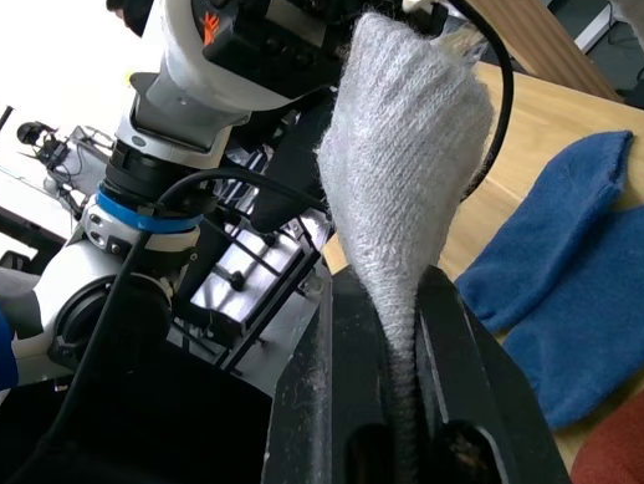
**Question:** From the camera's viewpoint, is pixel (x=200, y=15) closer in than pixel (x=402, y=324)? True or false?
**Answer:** False

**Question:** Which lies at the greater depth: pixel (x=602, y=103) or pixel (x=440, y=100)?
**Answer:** pixel (x=602, y=103)

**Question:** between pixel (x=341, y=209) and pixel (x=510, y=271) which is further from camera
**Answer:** pixel (x=510, y=271)

